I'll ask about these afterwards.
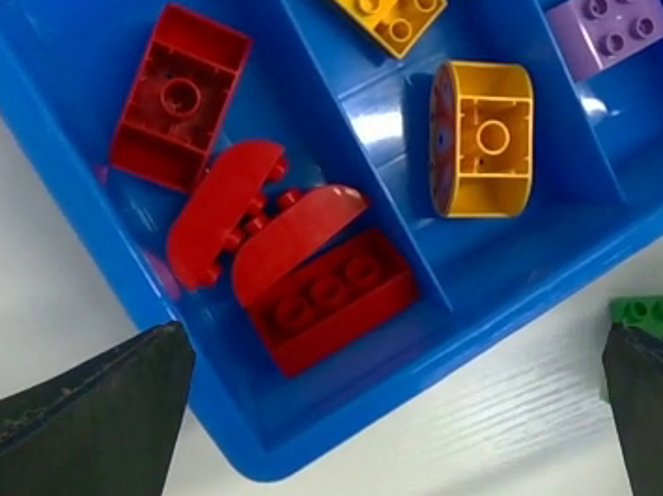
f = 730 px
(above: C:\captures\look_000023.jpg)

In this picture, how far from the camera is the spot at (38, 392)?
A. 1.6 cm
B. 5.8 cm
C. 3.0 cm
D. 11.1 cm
D
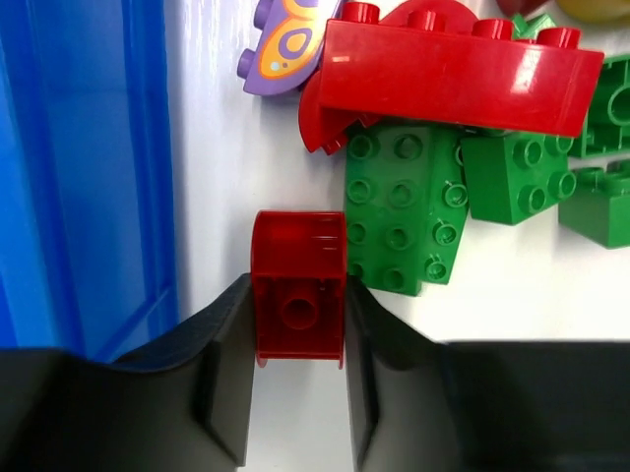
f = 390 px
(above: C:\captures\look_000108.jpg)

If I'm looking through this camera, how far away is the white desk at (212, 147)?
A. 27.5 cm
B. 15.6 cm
B
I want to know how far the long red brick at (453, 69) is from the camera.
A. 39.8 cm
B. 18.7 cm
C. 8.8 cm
C
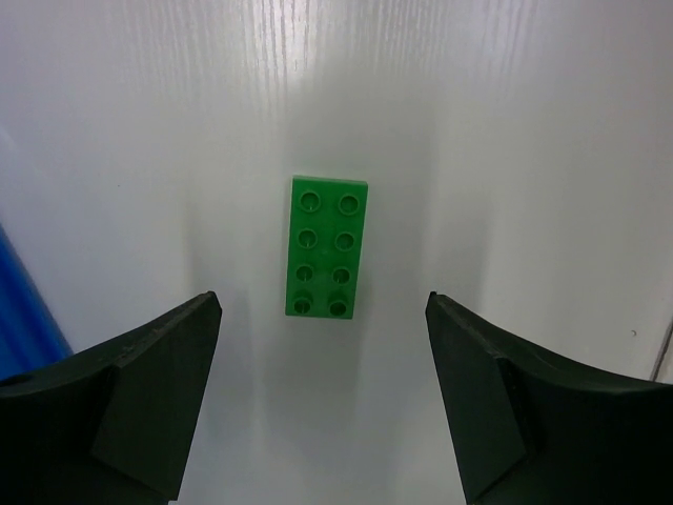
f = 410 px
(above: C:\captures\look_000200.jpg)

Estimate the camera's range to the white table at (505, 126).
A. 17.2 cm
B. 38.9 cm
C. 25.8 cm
A
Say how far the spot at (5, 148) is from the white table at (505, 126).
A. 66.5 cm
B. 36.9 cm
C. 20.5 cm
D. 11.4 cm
C
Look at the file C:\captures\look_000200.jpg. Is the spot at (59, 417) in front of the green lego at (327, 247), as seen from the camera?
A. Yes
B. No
A
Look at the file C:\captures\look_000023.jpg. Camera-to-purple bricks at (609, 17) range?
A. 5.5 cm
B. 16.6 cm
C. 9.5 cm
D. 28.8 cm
D
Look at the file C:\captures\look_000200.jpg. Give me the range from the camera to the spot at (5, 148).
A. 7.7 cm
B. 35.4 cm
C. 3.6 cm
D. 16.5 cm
D
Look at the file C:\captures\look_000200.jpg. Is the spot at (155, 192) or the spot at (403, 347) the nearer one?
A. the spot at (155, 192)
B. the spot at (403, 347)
A
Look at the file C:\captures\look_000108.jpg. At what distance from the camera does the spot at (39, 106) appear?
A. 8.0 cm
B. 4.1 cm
A
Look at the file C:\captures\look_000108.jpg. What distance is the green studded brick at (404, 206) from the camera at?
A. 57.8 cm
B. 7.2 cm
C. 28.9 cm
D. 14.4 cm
D
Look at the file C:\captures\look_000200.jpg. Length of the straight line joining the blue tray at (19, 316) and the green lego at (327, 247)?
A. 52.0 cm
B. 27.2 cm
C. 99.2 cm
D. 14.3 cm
D
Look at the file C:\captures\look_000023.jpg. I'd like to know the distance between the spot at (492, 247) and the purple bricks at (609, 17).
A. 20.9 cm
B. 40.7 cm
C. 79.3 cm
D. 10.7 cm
D
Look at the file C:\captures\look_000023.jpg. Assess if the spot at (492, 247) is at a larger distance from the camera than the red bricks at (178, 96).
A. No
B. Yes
B
